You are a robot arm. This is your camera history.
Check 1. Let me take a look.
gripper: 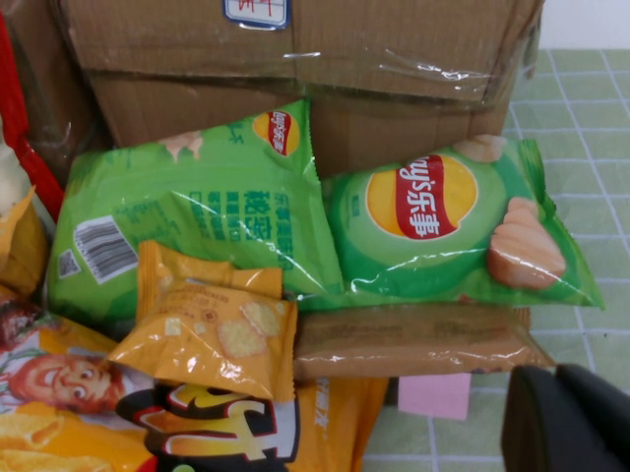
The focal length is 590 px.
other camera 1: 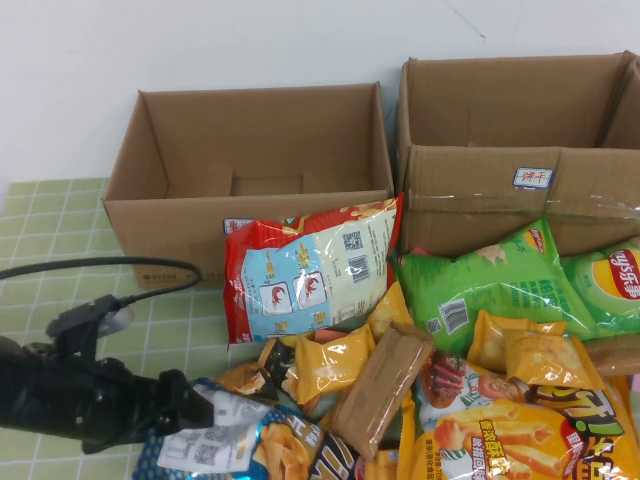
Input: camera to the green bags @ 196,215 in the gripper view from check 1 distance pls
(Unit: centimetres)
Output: 33.4 centimetres.
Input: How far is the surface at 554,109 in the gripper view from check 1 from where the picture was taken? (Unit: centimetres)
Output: 51.7 centimetres.
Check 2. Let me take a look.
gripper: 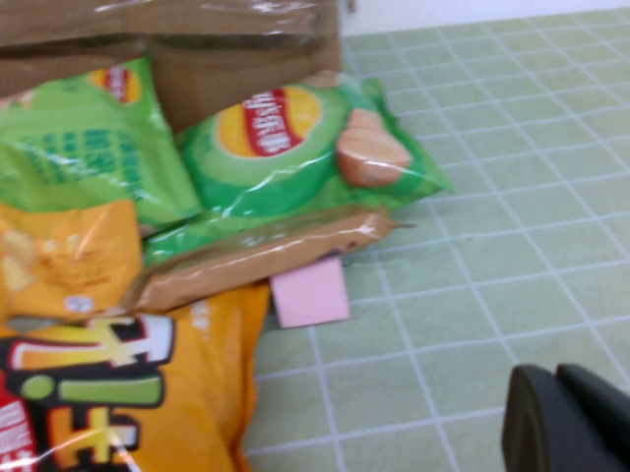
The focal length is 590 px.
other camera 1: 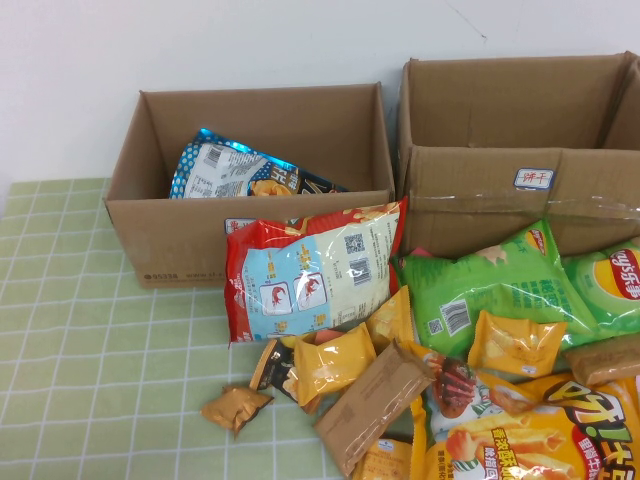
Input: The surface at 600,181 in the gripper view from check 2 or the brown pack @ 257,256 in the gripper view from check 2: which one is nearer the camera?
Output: The brown pack @ 257,256 in the gripper view from check 2.
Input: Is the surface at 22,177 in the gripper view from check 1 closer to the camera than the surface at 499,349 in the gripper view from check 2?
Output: No.
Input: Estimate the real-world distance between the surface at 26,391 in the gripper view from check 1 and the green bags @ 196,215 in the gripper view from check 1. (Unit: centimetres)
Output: 12.5 centimetres.
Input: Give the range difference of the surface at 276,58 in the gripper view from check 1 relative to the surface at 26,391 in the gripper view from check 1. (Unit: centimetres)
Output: 10.0 centimetres.
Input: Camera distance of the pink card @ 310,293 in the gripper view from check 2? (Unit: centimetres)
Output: 29.7 centimetres.
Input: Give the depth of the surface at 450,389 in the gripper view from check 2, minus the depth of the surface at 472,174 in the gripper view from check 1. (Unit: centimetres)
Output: -5.8 centimetres.
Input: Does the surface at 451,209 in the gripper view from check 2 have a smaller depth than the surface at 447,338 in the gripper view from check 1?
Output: No.
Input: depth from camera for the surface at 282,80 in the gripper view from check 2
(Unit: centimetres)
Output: 40.0 centimetres.
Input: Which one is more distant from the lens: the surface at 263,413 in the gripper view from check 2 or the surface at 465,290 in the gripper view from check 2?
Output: The surface at 465,290 in the gripper view from check 2.
